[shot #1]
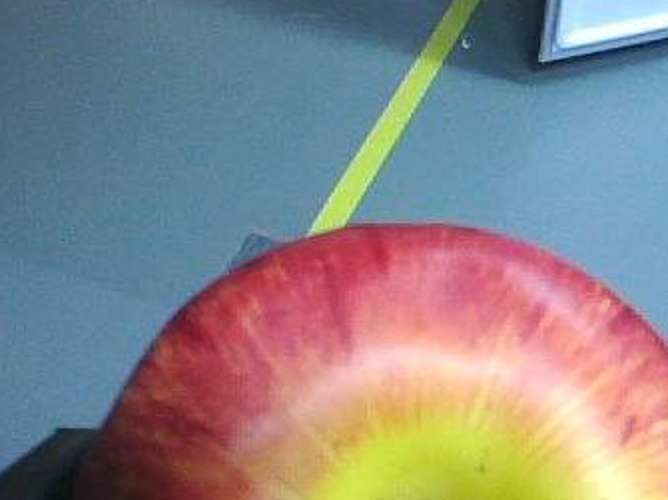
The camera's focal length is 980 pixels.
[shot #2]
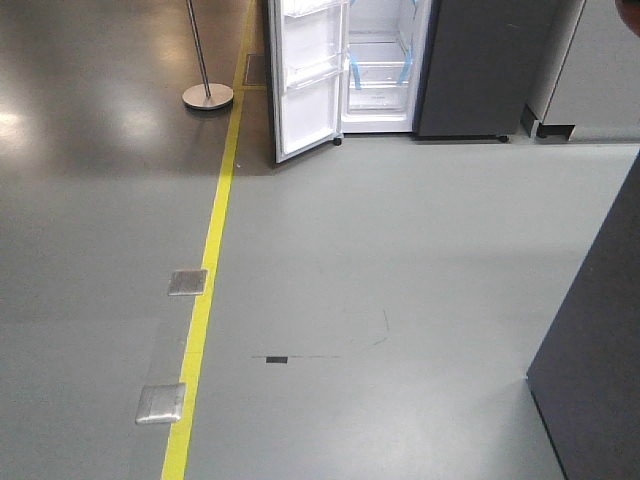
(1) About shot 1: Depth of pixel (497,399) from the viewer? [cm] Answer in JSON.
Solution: {"value_cm": 10.0}
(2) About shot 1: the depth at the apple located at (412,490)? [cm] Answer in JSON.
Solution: {"value_cm": 9.7}
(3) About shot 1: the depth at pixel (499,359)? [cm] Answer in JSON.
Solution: {"value_cm": 10.2}
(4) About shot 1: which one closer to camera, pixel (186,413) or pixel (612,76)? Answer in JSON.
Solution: {"value": "pixel (186,413)"}
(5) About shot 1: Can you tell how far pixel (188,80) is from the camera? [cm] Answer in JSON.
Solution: {"value_cm": 203.9}
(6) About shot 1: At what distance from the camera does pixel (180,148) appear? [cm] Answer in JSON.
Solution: {"value_cm": 190.6}
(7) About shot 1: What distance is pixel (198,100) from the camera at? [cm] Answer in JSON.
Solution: {"value_cm": 199.5}
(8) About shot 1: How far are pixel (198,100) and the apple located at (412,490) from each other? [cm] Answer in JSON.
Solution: {"value_cm": 194.5}
